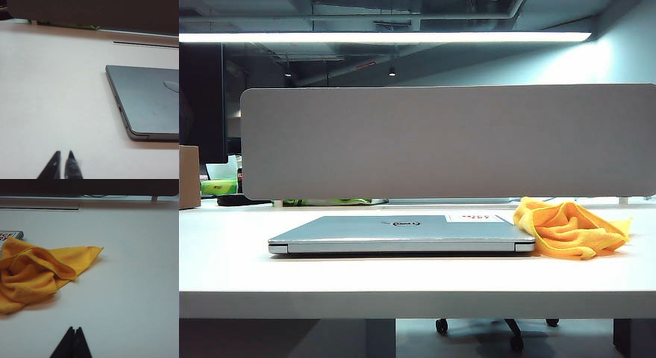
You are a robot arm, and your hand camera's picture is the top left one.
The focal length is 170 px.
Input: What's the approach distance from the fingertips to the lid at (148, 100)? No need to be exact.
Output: 21 cm.
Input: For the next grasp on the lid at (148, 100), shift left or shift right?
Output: Right.
